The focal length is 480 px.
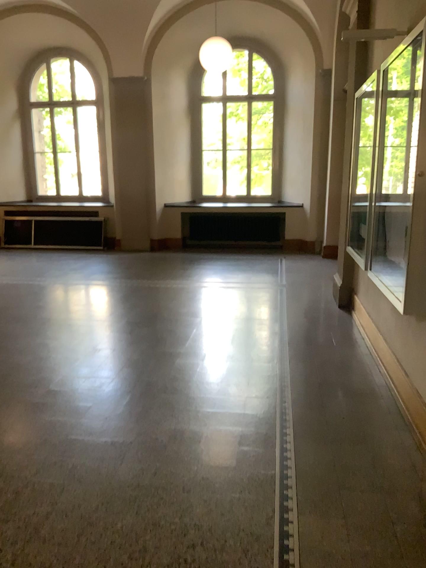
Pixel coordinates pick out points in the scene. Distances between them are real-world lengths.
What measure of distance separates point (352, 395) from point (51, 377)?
84.6 inches

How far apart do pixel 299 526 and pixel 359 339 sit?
8.12ft

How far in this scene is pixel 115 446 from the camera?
8.62 feet

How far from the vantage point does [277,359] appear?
12.5 ft

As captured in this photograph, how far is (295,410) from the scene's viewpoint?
298cm

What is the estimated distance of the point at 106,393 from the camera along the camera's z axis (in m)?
3.25

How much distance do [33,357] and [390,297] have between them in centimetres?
281

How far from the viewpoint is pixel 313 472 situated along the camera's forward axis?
2361mm

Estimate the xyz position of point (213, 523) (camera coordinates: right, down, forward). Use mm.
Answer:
(4, 1036, 2010)

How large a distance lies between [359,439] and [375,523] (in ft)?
2.13

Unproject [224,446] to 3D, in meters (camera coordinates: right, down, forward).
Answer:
(0.07, 0.92, 2.61)

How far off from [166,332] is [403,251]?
2.26 m

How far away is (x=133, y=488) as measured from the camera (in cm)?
226

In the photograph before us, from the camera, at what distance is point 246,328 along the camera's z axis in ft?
14.8

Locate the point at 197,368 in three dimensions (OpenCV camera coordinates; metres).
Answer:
(-0.11, 0.69, 3.63)

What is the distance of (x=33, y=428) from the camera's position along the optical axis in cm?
280

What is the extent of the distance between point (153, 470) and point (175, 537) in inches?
19.8

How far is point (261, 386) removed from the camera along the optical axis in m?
3.33
